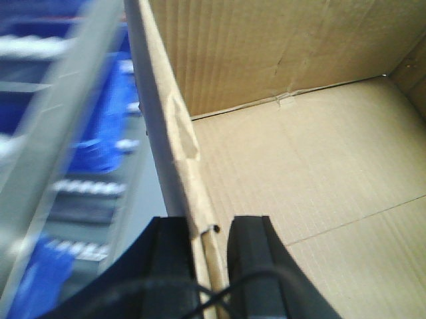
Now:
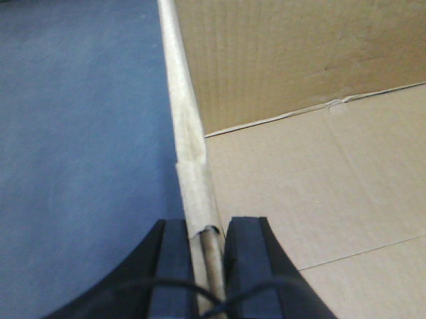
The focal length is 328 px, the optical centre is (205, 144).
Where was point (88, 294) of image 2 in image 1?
on the gripper
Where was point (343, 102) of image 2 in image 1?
[291, 96]
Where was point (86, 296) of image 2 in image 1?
on the gripper
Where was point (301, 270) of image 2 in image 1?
hidden
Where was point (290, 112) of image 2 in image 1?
[242, 104]
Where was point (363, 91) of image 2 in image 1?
[308, 84]
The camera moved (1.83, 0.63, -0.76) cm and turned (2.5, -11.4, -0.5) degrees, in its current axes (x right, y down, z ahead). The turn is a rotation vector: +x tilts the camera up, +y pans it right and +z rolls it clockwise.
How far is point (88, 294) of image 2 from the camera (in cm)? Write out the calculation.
Match in image 1: it moves with the camera, so can't triangulate
Depth ≈ 7.1 cm
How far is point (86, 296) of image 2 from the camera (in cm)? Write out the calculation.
Match in image 1: it moves with the camera, so can't triangulate
Depth ≈ 7.0 cm
